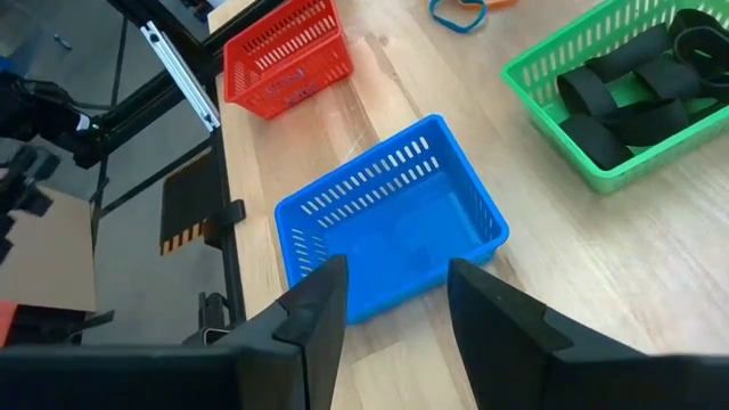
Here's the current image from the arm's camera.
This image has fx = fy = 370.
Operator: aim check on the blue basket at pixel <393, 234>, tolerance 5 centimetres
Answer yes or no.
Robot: no
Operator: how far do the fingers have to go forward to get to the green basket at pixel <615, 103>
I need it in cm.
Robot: around 16.7 centimetres
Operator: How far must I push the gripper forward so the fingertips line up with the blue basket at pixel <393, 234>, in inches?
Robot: around 7.3 inches
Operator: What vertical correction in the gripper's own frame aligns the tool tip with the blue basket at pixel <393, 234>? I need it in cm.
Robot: down by 7.4 centimetres
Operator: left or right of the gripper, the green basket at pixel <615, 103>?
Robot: right
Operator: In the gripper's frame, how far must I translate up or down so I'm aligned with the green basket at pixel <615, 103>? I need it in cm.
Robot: up by 3.5 centimetres
